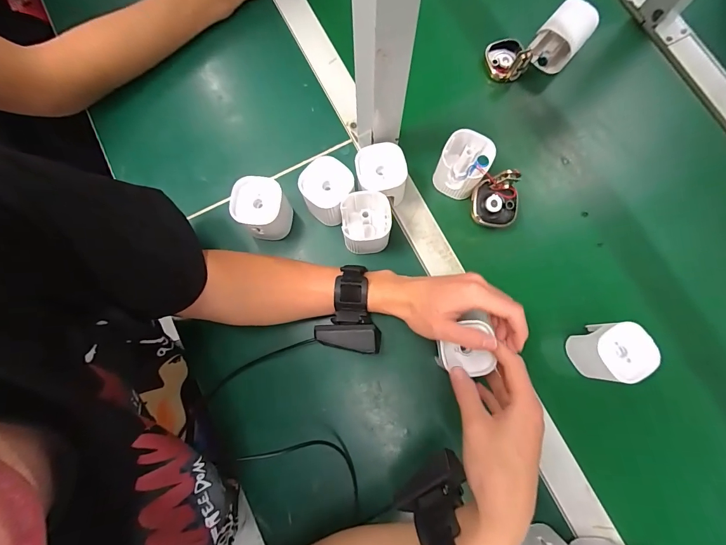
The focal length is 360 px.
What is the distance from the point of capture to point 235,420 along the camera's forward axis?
1.352ft

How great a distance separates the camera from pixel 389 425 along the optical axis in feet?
1.333

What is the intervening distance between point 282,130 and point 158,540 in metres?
0.465

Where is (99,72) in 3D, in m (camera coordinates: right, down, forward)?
(-0.342, -0.260, 0.468)

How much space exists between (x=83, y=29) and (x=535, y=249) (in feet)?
2.048

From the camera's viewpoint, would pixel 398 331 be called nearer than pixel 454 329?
No

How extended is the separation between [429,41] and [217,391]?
0.643 metres

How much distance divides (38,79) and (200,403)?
436mm

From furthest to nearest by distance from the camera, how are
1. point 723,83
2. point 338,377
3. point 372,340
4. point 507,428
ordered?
point 723,83 > point 338,377 > point 372,340 > point 507,428

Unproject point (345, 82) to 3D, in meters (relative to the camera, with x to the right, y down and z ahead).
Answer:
(-0.024, -0.259, 0.491)

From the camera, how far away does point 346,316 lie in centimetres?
39.0

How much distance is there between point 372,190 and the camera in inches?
15.47

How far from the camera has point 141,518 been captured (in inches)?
9.50

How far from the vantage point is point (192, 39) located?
1.642 ft

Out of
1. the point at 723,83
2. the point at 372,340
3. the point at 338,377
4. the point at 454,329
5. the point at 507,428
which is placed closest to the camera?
the point at 507,428

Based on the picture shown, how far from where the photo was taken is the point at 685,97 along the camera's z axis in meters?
0.493

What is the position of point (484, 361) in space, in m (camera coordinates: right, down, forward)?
(0.122, 0.089, 0.361)

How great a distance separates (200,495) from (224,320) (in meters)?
0.166

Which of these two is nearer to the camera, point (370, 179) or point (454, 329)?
point (454, 329)

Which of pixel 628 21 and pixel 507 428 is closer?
pixel 507 428

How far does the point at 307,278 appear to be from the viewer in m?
0.382

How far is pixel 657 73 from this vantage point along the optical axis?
0.508m

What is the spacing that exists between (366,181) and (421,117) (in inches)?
6.35
